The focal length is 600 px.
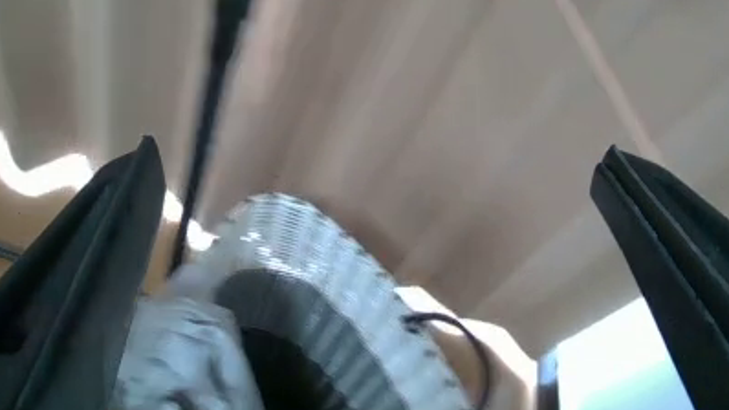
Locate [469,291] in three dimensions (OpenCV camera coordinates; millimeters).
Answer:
(196, 164, 1137)

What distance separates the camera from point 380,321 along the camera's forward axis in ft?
2.586

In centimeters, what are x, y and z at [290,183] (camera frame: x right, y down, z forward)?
(-13.6, -3.8, 106.4)

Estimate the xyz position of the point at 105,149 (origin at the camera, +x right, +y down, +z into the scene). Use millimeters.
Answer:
(-474, -102, 1058)

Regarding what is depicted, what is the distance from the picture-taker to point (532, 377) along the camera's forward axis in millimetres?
1209

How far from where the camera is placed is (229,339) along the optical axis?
1.900 feet

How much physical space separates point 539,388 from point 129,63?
0.960 metres

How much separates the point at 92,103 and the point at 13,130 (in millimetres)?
158

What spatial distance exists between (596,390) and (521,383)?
0.579ft

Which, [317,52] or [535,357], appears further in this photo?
[535,357]

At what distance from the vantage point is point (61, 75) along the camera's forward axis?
0.909m

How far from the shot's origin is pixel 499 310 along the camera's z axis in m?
1.155

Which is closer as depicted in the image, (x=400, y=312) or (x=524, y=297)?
(x=400, y=312)

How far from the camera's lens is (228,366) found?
0.584 meters

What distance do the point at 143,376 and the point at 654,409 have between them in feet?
2.528

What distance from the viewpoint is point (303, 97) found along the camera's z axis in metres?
0.915

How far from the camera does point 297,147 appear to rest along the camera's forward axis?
39.34 inches

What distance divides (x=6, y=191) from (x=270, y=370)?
0.562m

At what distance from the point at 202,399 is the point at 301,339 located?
14.22 inches

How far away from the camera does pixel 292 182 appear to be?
3.477 ft
